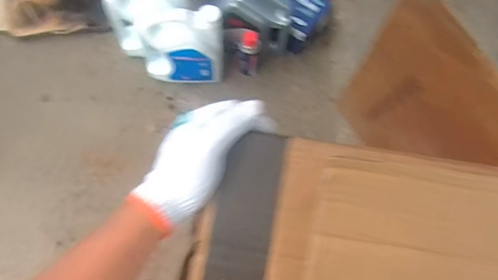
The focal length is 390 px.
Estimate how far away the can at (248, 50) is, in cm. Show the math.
Edge pixels: (252, 30), (244, 74)
Physical size ≈ 13.8 cm
Size in the image = √((252 - 244)² + (74 - 30)²) = 45 px
Depth = focal length × physical size / size in the image = 390 × 13.8 / 45 = 119.6 cm
